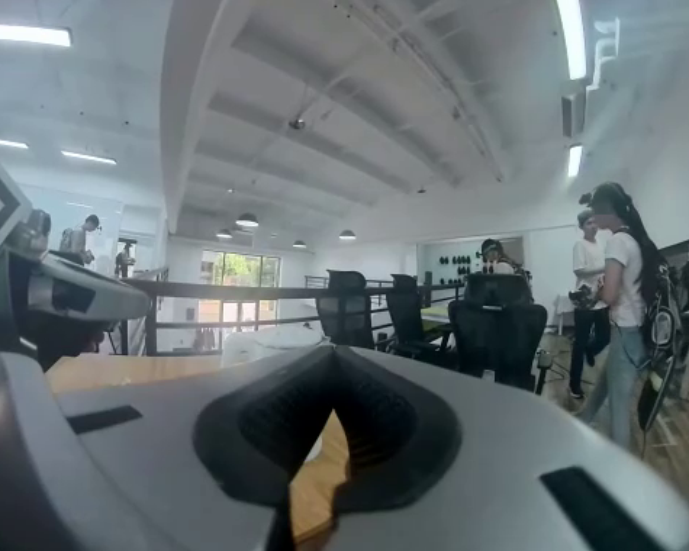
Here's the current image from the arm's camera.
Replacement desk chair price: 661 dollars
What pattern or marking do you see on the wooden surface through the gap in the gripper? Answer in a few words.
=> Light wood grain
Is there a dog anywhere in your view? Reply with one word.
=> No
Work out how far pixel 325,306 is from the camera's viewpoint.
=> 4.8 feet
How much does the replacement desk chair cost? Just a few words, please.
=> 661 dollars
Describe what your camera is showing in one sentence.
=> A wide-angle view past a grey and black gripper shows a bright white room with dark office chairs, railings, ceiling lights and several people standing or sitting around.
Out of pixel 190,55 and the point seen at 254,340, which one is the farther away?
=> pixel 190,55
